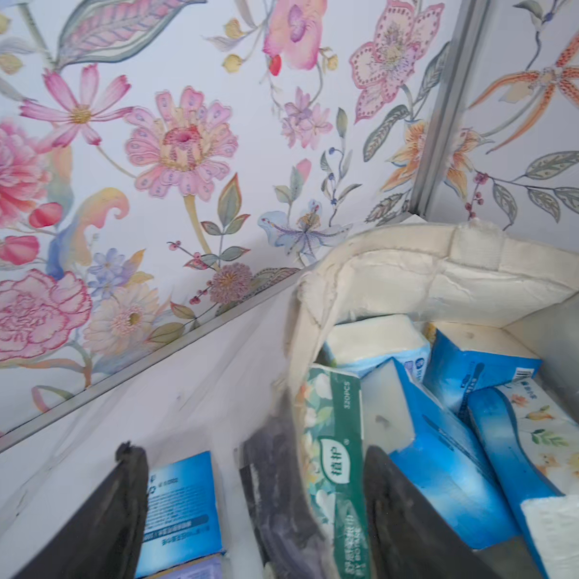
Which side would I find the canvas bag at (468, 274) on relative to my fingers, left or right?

Right.

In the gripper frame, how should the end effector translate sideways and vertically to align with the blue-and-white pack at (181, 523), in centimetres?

Left 8.0 centimetres, down 28.4 centimetres.

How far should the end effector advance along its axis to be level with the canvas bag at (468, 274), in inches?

Roughly 7.7 inches.

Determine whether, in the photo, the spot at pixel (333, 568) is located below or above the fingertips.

Below.

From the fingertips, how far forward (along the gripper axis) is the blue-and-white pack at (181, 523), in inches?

Roughly 5.4 inches.

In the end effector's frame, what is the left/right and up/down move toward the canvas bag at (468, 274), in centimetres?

Right 18.6 centimetres, down 3.5 centimetres.

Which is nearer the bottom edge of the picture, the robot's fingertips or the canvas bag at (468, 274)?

The robot's fingertips.

